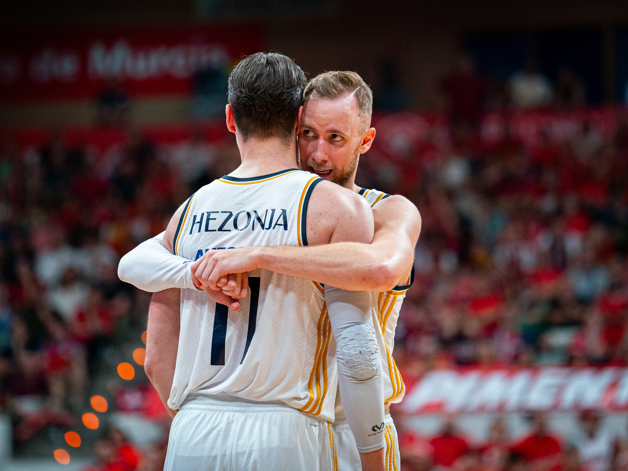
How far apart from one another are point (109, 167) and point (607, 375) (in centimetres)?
1093

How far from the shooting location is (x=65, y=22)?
19.0 meters

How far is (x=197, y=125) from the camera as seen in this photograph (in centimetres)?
1663

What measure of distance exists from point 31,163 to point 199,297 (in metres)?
14.8

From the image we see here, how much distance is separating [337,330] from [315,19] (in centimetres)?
1682

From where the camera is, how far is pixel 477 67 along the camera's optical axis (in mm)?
18552

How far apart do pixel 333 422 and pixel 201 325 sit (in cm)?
65

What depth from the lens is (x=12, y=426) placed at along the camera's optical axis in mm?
11450

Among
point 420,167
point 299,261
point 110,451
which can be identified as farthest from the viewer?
point 420,167

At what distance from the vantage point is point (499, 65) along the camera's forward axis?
18.6m

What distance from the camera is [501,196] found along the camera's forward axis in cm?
1446

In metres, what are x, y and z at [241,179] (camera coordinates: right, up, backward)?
(-0.28, 0.22, -2.98)

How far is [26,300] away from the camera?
13.4 metres

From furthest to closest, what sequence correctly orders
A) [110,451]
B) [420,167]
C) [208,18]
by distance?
[208,18], [420,167], [110,451]

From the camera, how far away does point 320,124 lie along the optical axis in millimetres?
3274

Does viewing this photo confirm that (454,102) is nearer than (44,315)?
No

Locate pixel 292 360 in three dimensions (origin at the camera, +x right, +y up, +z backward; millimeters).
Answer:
(-81, -467, -2839)

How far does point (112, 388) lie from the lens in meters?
12.1

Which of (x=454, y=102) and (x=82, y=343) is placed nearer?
(x=82, y=343)

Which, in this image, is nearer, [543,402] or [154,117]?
[543,402]

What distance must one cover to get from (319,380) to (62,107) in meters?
17.6

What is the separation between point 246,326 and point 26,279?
1213 cm

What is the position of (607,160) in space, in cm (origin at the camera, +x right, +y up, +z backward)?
(554, 141, -1452)
